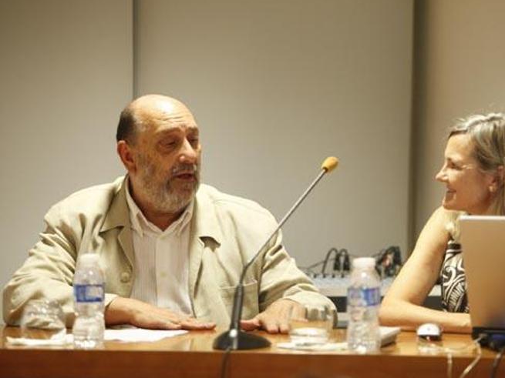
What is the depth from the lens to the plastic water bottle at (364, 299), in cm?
251.4
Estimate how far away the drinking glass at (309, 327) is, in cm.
257.4
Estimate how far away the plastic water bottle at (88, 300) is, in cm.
257.4
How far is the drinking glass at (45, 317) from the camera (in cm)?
270.1
